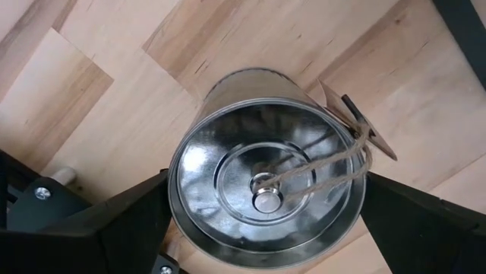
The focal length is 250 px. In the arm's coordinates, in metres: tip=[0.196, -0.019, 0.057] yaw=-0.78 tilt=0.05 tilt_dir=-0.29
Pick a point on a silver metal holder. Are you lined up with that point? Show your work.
Silver metal holder: pixel (262, 191)
Where the gripper would land: (267, 182)
Offset right in the image ≈ -0.004 m
Offset up in the image ≈ 0.004 m
Image right, in the arm's axes = (cos(yaw), sin(yaw)) = (cos(-0.78), sin(-0.78)) = (0.711, -0.703)
Image up, in the arm's axes = (-sin(yaw), cos(yaw)) = (0.703, 0.711)
Move = offset right × image right + offset up × image up = -0.004 × (0.711, -0.703) + 0.004 × (0.703, 0.711) = (0.000, 0.006) m
Target = tip + move = (0.196, -0.019) + (0.000, 0.006) = (0.196, -0.013) m
Distance to move = √(0.000² + 0.006²) = 0.006 m
Lined up (within 0.02 m)? 0.006 < 0.02, so yes
